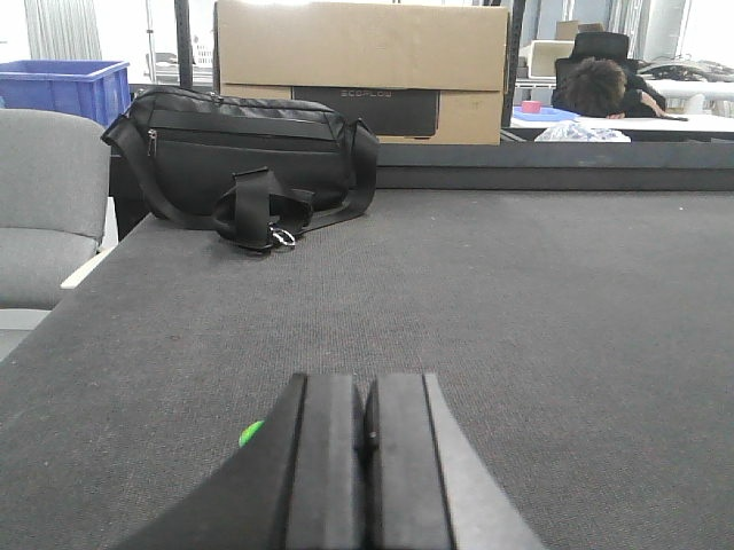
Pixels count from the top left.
Locate the grey chair and estimate the distance from the camera (m).

x=47, y=199, 1.091 m

I'd like the distance from the camera to the surface at x=344, y=340.

0.456 m from the camera.

Looking at this photo, what's the depth of the blue bin @ x=67, y=88?

It's roughly 1.322 m from the lens.

Which is further off, the surface at x=133, y=273 or the surface at x=337, y=237?

The surface at x=337, y=237 is farther.

